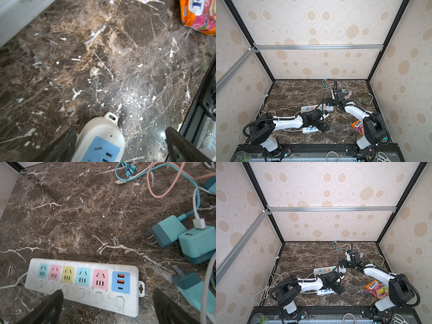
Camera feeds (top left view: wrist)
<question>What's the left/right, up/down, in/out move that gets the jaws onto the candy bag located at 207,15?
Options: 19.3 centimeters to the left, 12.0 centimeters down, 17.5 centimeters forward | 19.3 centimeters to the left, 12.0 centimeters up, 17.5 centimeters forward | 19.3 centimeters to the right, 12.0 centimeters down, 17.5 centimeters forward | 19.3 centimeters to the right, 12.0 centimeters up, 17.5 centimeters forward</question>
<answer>19.3 centimeters to the right, 12.0 centimeters up, 17.5 centimeters forward</answer>
